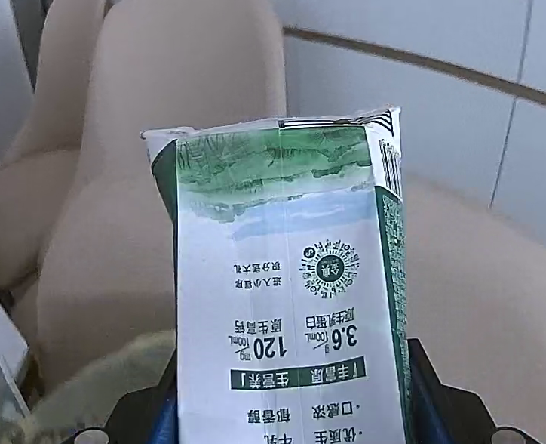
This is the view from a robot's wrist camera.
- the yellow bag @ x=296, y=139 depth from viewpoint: yellow bag not visible
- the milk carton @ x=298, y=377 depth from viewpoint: 93 millimetres
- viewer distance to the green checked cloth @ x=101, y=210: not in this picture
